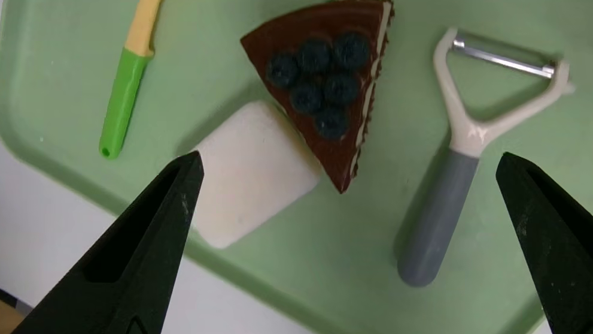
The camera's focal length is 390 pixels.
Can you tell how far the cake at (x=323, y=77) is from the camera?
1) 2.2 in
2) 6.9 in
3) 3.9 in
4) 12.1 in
2
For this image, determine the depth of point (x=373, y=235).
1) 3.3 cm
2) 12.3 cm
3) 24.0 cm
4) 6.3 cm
3
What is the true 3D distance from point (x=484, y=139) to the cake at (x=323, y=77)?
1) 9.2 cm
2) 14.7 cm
1
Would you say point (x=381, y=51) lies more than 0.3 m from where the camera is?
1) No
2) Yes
1
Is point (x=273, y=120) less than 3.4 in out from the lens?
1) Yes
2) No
2
